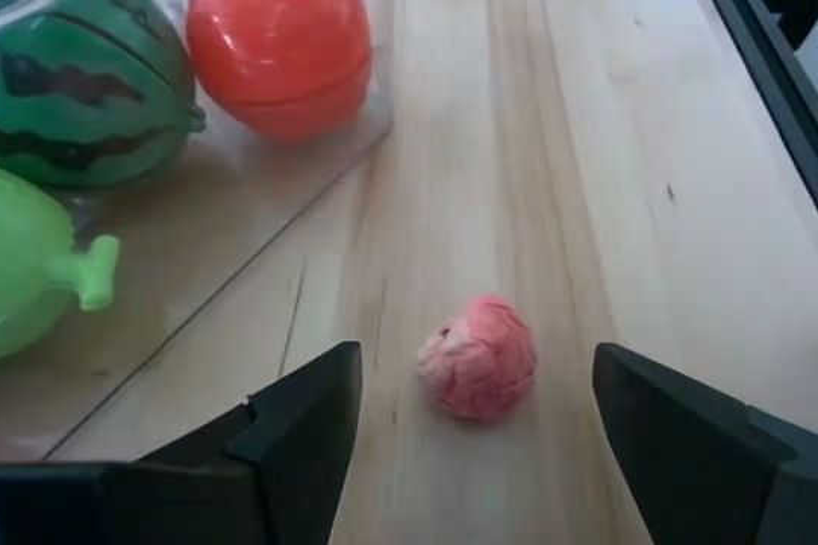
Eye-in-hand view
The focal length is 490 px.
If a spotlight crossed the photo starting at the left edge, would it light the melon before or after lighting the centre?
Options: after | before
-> before
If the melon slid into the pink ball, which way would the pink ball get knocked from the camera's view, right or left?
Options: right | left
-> right
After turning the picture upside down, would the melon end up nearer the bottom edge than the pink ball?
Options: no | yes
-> yes
